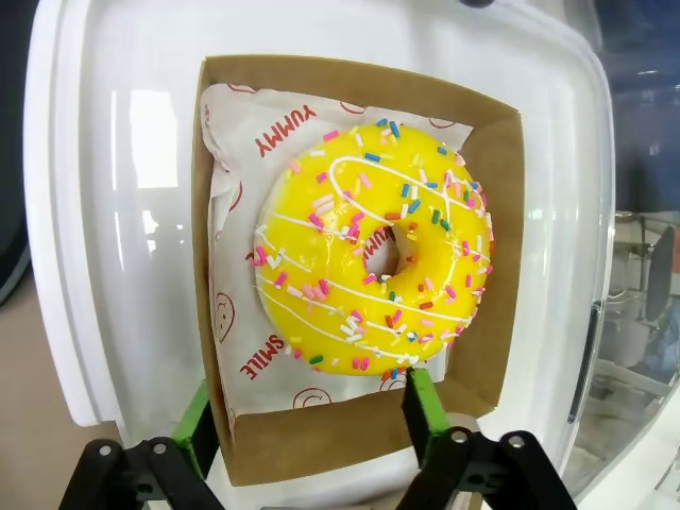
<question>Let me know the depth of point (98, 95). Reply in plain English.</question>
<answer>Approximately 10.2 cm.</answer>
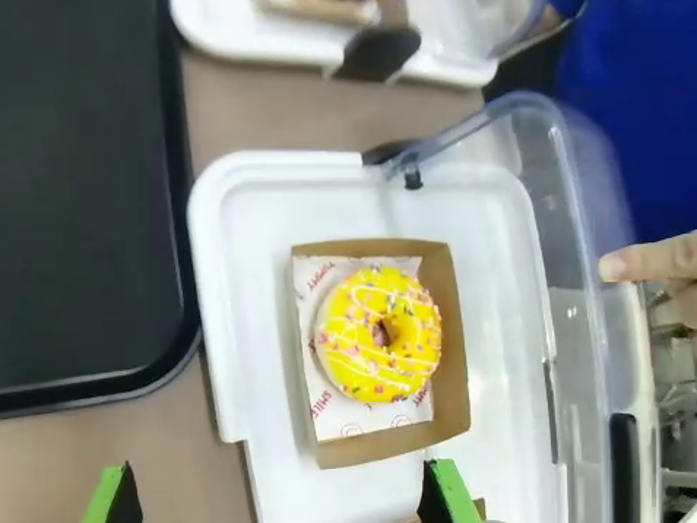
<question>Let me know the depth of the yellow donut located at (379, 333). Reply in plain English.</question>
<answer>Approximately 36.4 cm.</answer>
